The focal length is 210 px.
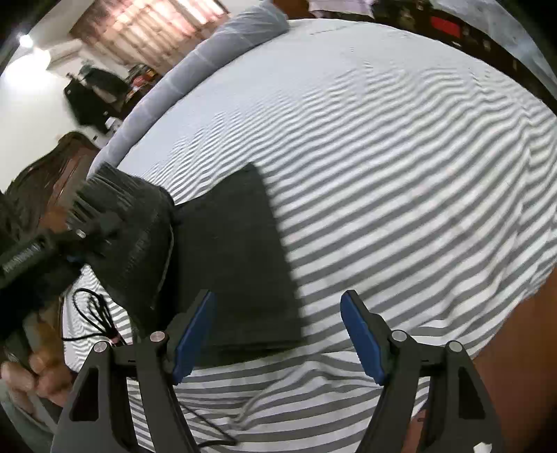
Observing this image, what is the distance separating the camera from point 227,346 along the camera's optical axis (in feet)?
0.607

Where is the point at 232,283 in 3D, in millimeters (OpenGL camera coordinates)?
(-46, -50, -209)

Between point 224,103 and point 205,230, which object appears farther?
point 224,103

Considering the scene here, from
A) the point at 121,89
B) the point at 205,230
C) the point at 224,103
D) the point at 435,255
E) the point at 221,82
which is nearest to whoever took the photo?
the point at 435,255

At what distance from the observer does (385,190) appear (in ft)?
0.578

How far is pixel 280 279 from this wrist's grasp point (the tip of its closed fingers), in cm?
6.0

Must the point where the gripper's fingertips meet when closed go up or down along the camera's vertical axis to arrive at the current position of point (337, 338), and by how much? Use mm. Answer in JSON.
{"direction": "down", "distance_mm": 44}

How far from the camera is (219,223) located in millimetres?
253

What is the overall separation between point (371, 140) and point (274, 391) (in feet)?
0.873

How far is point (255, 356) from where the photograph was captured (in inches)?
6.86

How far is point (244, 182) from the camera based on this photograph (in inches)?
10.53

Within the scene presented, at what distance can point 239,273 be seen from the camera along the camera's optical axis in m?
0.211

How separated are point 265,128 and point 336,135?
0.412ft

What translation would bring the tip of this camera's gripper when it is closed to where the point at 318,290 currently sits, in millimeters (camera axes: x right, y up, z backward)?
(32, -10, -41)

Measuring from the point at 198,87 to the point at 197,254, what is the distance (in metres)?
0.865

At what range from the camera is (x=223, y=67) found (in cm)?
74.0

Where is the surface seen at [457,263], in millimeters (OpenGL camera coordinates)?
(140, -23, -121)

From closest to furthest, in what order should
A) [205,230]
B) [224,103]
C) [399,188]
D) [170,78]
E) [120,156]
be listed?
[399,188]
[205,230]
[224,103]
[170,78]
[120,156]

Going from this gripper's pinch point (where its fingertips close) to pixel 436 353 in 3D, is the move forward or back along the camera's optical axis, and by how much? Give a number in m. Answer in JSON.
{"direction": "back", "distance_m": 0.072}

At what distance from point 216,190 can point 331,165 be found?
160 millimetres

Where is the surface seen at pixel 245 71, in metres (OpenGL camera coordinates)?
(-0.102, 0.515, -0.527)

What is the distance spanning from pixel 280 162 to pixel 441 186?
0.609 ft

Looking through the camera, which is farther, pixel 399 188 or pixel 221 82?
pixel 221 82

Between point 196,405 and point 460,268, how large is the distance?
29.7cm

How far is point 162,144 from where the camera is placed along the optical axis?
1.823ft

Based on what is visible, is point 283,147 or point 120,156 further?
point 120,156

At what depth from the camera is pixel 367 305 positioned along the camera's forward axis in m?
0.146
